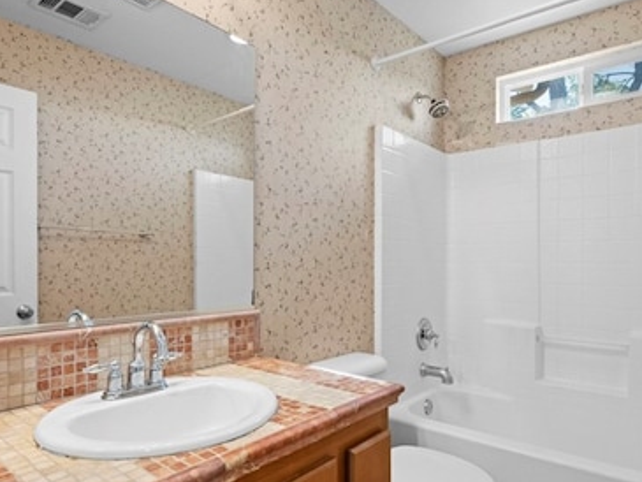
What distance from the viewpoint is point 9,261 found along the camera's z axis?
3.69 feet

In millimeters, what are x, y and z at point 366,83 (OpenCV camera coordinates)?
(218, -749, 2346)

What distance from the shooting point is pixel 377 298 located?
233 centimetres

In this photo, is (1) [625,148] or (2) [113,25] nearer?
(2) [113,25]

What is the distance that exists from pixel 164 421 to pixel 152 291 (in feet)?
1.30

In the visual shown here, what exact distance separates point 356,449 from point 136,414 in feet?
1.79

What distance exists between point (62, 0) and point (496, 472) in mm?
2175

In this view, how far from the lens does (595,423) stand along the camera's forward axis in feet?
7.81

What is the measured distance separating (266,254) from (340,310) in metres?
0.53

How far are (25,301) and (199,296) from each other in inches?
20.2

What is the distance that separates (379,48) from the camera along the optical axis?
245 centimetres

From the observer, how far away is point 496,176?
2.79 meters

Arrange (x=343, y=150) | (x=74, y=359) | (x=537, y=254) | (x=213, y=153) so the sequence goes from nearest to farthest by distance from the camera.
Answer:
(x=74, y=359) → (x=213, y=153) → (x=343, y=150) → (x=537, y=254)

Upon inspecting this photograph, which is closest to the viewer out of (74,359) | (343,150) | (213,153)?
(74,359)

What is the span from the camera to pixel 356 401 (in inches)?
45.4

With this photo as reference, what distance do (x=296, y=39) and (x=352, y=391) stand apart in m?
1.40

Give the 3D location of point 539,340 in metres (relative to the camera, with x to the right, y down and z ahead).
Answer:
(1.18, 0.55, 2.59)

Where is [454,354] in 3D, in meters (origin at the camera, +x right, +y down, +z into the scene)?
(0.80, 0.69, 2.85)

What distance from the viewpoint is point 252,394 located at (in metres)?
1.18

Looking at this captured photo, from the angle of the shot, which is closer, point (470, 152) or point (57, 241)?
point (57, 241)

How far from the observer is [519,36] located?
2817 mm

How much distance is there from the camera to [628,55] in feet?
8.39

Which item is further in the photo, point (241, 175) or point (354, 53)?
point (354, 53)
